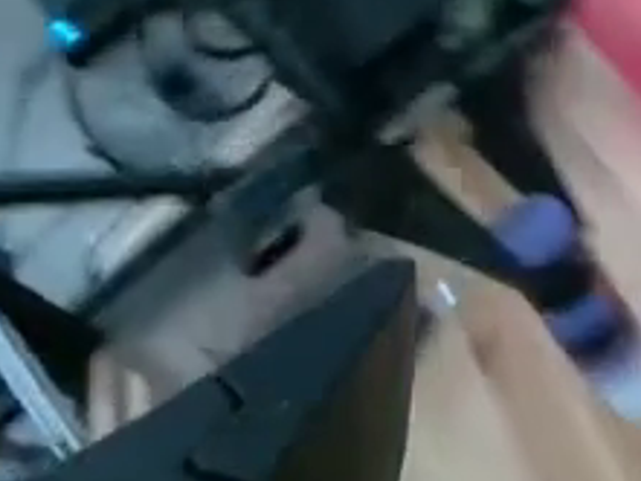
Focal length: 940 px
Query: How far is pixel [393, 7] from where the picture was taken?
Result: 35.4 centimeters
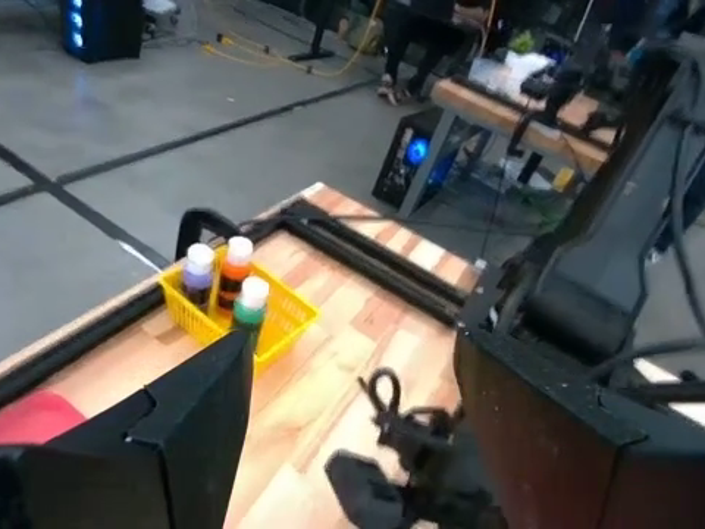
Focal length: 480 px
Query: How far is pixel [551, 146] from where the picture was taken?
Result: 172.7 centimeters
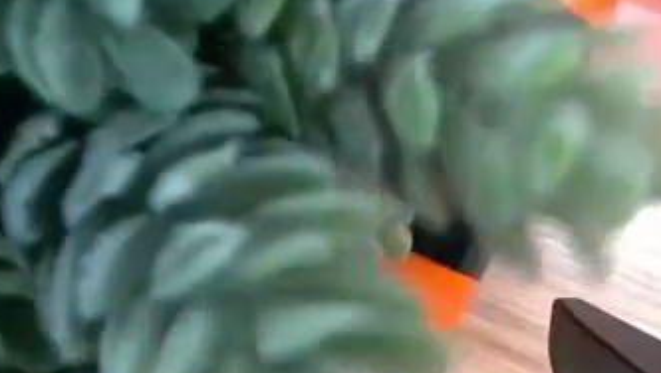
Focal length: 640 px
Query: How far is pixel [261, 322] from where the picture was taken?
Result: 5.3 centimeters
